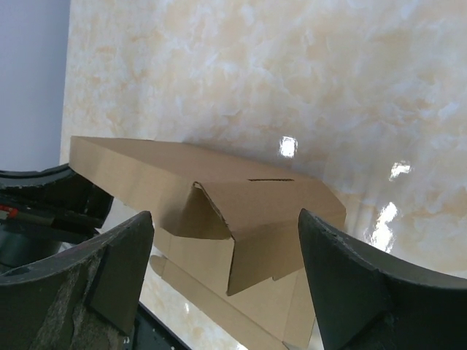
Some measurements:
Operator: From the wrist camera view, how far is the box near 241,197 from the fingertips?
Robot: 0.019 m.
